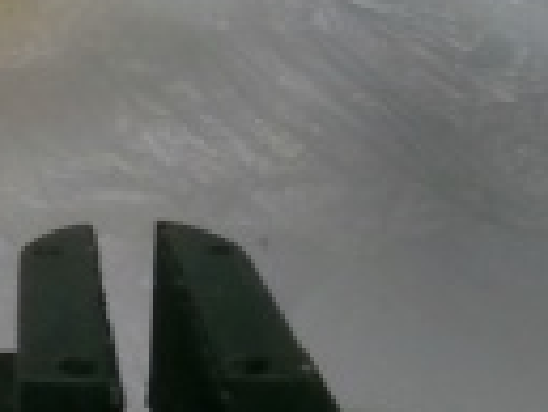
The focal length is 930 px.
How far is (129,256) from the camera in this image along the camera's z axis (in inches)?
7.19

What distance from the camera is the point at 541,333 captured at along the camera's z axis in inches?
7.87

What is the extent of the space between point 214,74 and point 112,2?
35 mm

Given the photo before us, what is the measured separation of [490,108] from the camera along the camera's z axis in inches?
9.94

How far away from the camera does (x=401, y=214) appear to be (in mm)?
214

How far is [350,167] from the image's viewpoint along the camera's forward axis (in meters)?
0.220

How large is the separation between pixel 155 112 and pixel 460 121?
3.04 inches

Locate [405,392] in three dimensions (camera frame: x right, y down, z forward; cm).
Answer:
(2.3, 3.4, 17.9)

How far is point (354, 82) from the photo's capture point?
0.245 m

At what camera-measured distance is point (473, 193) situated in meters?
0.227

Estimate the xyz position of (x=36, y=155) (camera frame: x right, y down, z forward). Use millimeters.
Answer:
(-50, -11, 193)

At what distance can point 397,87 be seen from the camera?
0.813 feet

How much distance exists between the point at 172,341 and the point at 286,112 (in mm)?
138

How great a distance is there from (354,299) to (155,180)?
48mm

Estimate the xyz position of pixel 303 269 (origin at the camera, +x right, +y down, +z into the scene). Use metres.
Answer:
(0.005, 0.013, 0.194)

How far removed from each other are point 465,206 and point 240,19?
0.076m

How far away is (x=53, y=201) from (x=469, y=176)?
3.88 inches

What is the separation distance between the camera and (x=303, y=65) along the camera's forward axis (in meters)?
0.244
